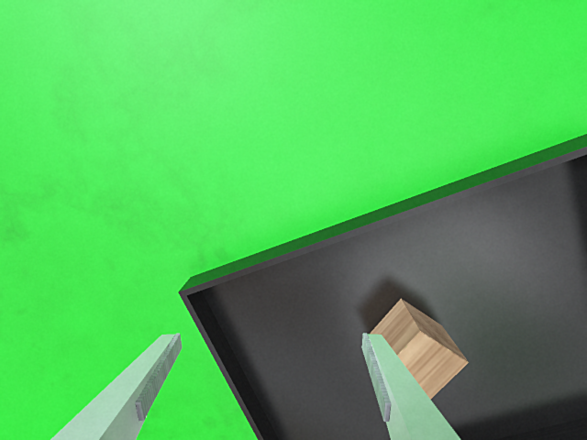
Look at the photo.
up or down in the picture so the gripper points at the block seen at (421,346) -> down
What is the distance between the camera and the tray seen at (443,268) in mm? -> around 218 mm
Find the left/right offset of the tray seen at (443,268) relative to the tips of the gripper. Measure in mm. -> right 117 mm
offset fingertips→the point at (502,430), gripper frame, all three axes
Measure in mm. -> right 185 mm, then down 171 mm, then forward 101 mm
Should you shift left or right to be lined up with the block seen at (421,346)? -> right
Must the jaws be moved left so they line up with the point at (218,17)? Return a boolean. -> true
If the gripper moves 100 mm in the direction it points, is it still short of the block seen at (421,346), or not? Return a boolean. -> false
